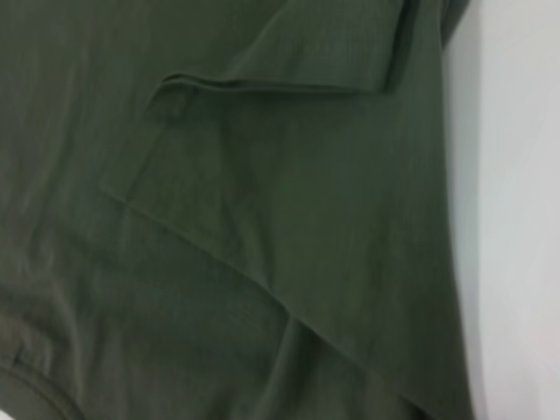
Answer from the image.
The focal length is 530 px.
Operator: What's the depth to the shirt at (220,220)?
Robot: 10.2 inches
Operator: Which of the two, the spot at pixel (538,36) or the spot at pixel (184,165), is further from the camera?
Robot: the spot at pixel (184,165)
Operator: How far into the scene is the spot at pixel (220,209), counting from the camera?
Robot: 10.2 inches
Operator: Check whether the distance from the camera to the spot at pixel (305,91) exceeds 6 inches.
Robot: yes
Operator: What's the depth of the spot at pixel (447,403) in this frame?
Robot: 7.9 inches
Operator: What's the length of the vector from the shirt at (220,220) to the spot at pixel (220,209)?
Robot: 0.2 inches
